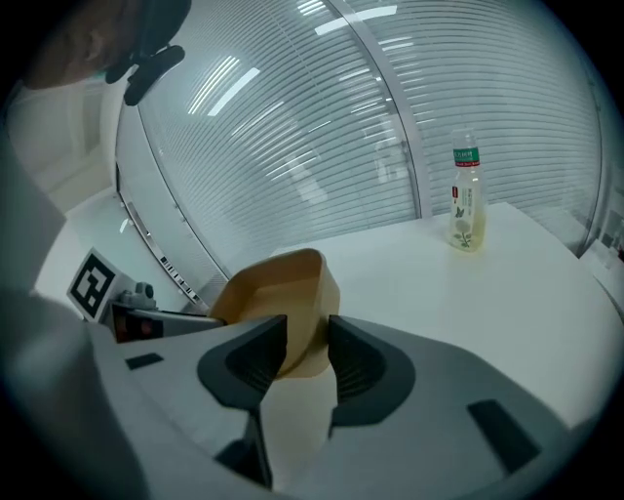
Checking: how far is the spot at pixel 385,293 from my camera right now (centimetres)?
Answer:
22.7 centimetres.
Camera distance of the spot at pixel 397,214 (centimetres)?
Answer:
40.4 centimetres.
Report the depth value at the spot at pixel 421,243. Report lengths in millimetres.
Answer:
279 millimetres.
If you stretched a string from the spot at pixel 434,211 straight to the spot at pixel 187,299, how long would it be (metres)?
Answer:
3.435 metres.
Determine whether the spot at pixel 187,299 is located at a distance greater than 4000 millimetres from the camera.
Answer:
No.
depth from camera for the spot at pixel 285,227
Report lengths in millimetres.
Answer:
553 millimetres.
